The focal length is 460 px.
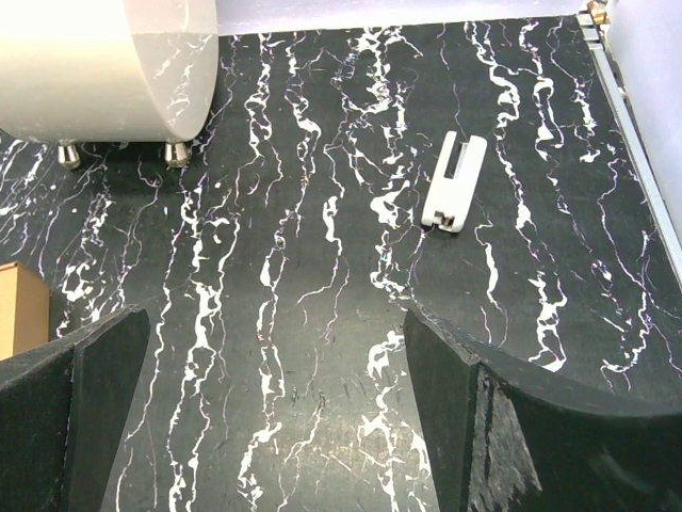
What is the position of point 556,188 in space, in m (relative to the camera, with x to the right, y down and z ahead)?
(0.203, -0.064, 0.457)

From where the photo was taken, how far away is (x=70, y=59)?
1.087ft

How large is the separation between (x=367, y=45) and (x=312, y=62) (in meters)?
0.072

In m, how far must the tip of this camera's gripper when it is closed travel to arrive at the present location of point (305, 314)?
0.252

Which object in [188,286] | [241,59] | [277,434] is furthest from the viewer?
[241,59]

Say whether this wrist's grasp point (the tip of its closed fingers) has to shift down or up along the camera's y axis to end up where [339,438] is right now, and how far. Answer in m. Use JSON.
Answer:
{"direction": "down", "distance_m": 0.118}

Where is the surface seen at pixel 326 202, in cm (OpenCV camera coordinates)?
(-1.5, -5.3, 45.7)

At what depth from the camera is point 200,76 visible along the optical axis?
1.519ft

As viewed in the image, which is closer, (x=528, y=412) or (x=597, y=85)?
(x=528, y=412)

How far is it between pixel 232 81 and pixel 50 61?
0.250m

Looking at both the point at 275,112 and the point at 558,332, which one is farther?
the point at 275,112

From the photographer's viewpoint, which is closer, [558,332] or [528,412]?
[528,412]

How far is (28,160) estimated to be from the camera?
1.646 feet

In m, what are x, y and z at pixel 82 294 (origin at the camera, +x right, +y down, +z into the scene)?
(-0.243, 0.037, 0.412)

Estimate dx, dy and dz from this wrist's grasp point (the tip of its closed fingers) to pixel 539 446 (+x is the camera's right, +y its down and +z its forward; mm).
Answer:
(52, 9, -76)

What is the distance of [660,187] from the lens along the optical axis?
468 millimetres

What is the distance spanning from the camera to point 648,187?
45.3 cm

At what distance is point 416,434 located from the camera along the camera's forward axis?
34.6cm

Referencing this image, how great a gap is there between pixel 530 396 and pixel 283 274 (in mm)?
350

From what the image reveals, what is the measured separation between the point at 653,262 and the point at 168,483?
1.416 feet

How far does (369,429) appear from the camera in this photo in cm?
34.8

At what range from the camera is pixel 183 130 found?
1.429 ft

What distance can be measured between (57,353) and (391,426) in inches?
11.64

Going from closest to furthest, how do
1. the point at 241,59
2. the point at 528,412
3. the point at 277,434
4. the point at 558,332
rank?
the point at 528,412 → the point at 277,434 → the point at 558,332 → the point at 241,59

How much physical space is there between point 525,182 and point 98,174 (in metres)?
0.446

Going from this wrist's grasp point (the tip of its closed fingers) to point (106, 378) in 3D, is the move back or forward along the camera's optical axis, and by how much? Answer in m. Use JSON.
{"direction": "back", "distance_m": 0.037}

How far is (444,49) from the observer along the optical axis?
0.569 m
